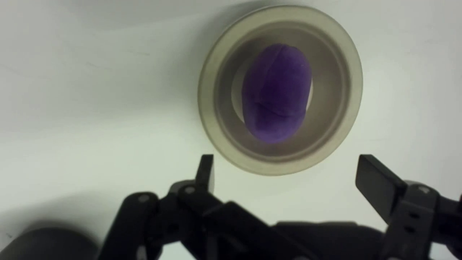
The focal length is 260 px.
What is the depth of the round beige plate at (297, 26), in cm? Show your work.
True size ≈ 16.0 cm
Edge pixels: (198, 90), (361, 90)
Apparent size = 361 - 198 = 163 px
Depth = focal length × true size / apparent size = 260 × 16.0 / 163 = 25.5 cm
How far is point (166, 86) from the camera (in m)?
0.262
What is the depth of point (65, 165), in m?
0.269
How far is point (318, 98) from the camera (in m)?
0.272
